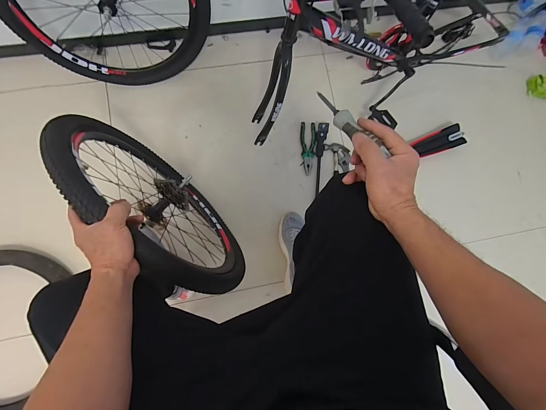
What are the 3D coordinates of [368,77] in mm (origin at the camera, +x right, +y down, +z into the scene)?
(354, -472, 1037)

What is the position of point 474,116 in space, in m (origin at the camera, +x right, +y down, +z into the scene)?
(0.806, -0.354, 1.122)

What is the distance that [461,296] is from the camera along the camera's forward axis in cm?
30.2

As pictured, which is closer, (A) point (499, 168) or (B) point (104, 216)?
(B) point (104, 216)

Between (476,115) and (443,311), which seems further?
(476,115)

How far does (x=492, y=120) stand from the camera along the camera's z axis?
1081 mm

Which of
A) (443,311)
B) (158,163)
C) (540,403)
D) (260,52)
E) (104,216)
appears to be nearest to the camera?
(540,403)

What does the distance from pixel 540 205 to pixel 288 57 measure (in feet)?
3.571

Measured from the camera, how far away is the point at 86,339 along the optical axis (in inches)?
12.24

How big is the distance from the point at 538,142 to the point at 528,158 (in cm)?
6.3

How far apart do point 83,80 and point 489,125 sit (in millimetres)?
1499

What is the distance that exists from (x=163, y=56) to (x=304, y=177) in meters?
0.614

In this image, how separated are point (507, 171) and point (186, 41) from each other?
1256mm

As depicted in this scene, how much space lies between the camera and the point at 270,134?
98.3cm

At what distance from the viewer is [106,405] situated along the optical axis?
0.274m

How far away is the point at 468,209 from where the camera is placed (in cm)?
118.0

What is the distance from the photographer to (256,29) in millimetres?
1012

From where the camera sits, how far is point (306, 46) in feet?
3.371

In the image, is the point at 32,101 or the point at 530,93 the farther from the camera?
the point at 530,93

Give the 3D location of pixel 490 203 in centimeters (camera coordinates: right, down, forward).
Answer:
(87.6, -0.4, 112.7)

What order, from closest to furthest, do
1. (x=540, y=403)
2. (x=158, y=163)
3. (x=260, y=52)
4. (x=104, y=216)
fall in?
(x=540, y=403), (x=104, y=216), (x=158, y=163), (x=260, y=52)

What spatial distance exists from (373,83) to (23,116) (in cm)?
121.4

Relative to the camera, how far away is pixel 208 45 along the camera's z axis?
980 mm
